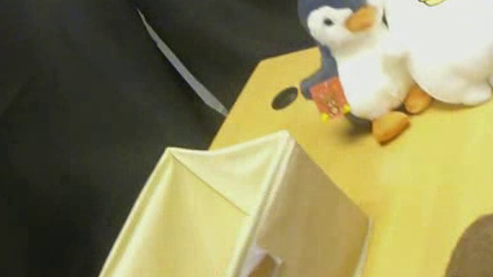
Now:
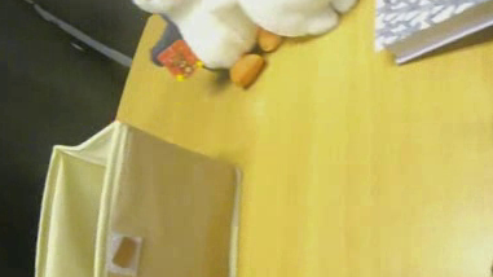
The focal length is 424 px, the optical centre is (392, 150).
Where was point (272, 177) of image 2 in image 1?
[409, 231]
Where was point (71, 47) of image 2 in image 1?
[165, 69]
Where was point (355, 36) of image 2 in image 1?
out of view
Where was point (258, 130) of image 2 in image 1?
[394, 186]
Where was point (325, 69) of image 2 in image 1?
[479, 137]
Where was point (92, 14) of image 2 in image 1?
[195, 42]
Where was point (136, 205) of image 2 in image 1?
[285, 223]
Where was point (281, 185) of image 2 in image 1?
[420, 240]
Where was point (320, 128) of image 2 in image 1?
[471, 189]
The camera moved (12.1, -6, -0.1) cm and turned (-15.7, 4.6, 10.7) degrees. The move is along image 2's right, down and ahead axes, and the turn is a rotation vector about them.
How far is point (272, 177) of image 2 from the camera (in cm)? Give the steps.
Match in image 1: (409, 231)
Lens distortion: too large to triangulate
Depth by eye ~ 45.2 cm
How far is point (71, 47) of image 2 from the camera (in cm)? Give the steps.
Match in image 1: (165, 69)
Lens distortion: too large to triangulate
Depth by eye ~ 85.2 cm
